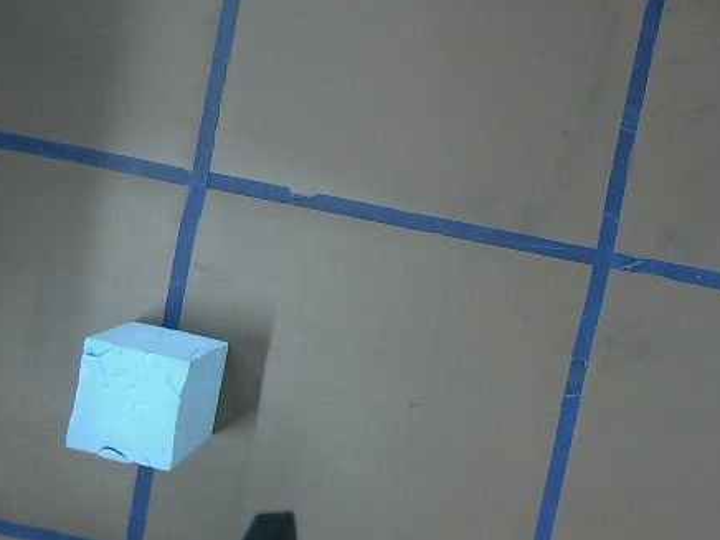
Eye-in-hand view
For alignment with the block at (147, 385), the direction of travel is left.
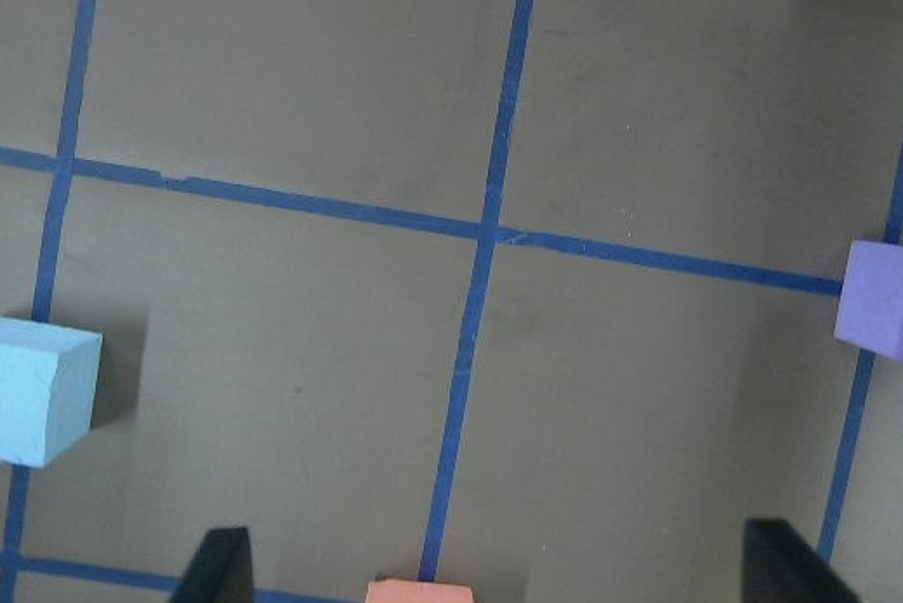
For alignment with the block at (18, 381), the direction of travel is left.
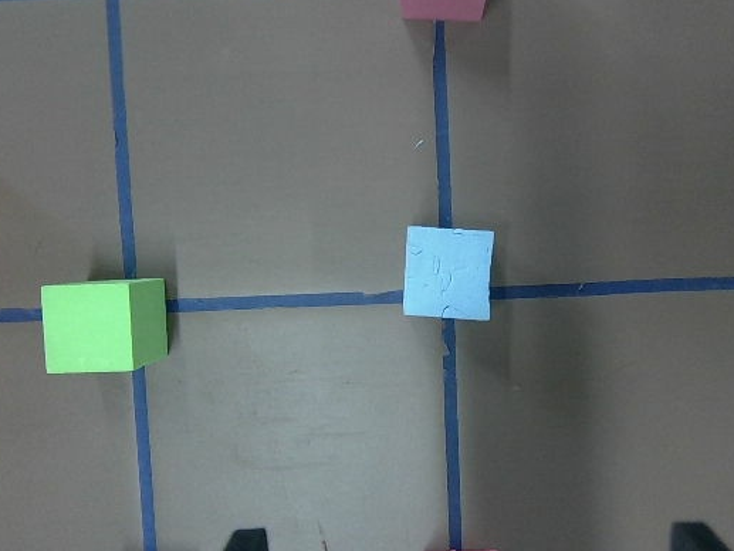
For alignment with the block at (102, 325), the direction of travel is left.
